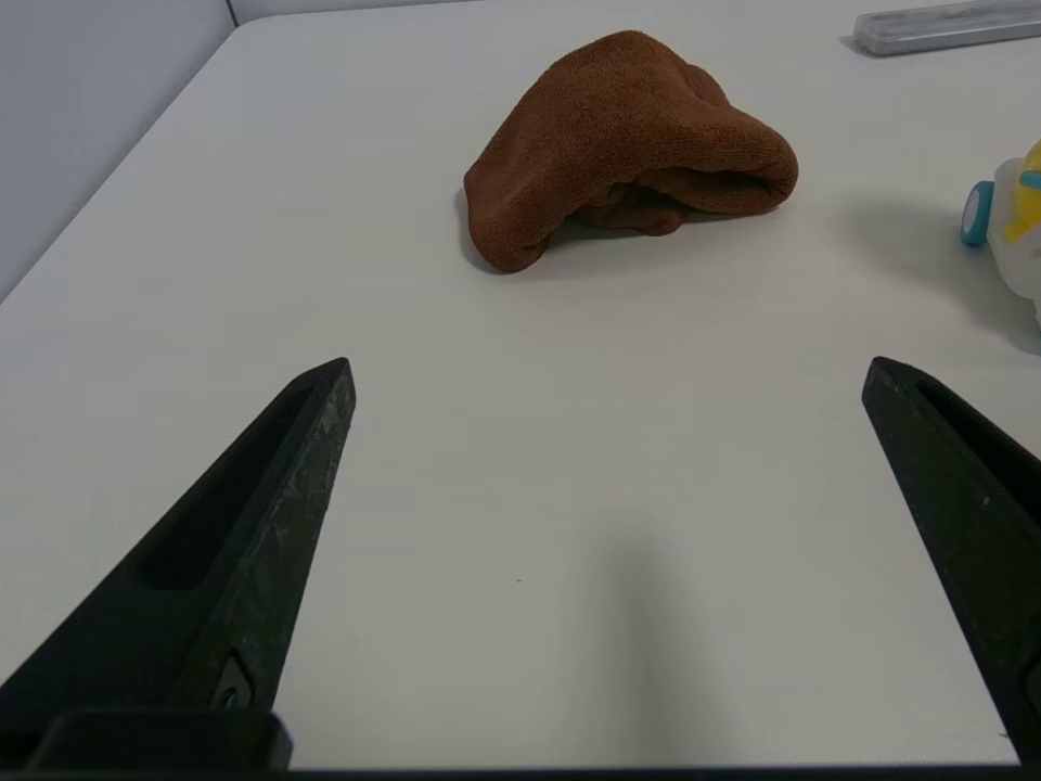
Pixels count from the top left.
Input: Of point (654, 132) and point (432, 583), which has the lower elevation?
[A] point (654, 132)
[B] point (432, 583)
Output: [B] point (432, 583)
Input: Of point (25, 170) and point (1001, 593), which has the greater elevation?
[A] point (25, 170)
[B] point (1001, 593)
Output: [B] point (1001, 593)
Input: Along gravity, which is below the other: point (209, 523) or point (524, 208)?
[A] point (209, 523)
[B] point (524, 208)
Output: [B] point (524, 208)
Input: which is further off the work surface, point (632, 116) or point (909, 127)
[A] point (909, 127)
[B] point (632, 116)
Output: [B] point (632, 116)
